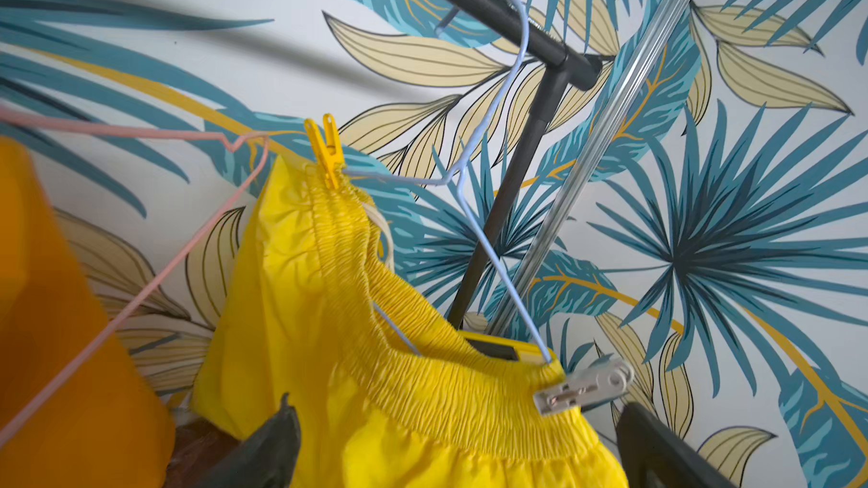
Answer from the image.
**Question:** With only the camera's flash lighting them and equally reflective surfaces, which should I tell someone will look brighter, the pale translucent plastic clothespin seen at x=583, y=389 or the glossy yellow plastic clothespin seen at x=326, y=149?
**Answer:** The pale translucent plastic clothespin.

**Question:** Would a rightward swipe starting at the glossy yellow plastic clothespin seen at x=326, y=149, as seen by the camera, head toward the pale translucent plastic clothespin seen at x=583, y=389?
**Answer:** Yes.

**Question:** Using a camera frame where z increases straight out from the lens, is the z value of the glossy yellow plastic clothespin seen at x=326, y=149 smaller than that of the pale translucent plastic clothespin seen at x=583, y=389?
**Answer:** No.

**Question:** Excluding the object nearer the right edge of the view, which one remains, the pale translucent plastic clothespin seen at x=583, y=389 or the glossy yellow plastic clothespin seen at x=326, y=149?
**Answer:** The glossy yellow plastic clothespin.

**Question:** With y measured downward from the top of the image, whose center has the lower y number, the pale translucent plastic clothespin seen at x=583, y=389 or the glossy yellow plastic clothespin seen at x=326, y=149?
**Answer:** The glossy yellow plastic clothespin.

